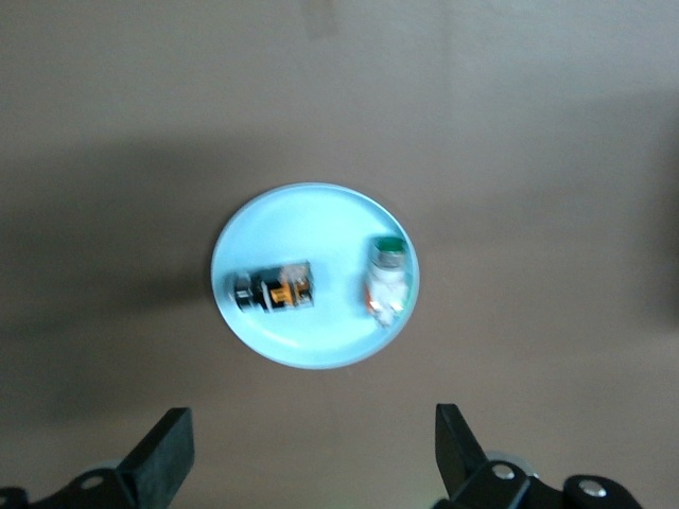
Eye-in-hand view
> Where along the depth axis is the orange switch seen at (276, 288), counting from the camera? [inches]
14.1 inches.
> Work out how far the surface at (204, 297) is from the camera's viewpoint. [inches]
15.4 inches.
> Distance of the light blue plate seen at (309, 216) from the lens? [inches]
14.2 inches.
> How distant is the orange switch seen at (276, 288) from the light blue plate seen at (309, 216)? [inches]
2.7 inches.
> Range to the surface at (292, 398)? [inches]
17.6 inches.
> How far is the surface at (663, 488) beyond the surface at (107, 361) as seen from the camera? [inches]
4.8 inches.
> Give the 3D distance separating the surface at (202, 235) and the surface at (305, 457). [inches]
11.5 inches.
